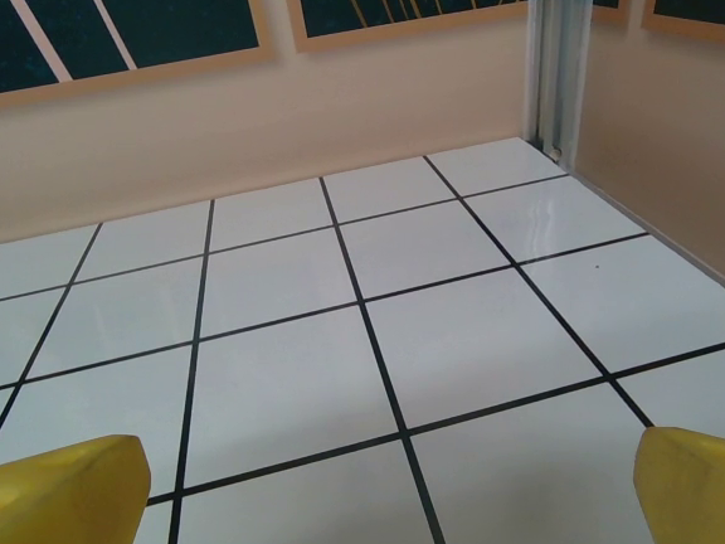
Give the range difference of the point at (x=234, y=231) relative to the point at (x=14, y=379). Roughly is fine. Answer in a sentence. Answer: The additional distance from the camera to the point at (x=234, y=231), beyond the point at (x=14, y=379), is 11 cm.
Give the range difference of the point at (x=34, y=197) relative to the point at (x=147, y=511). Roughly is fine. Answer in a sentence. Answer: The additional distance from the camera to the point at (x=34, y=197), beyond the point at (x=147, y=511), is 25 cm.
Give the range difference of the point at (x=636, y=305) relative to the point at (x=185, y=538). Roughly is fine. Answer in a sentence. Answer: The additional distance from the camera to the point at (x=636, y=305), beyond the point at (x=185, y=538), is 7 cm.
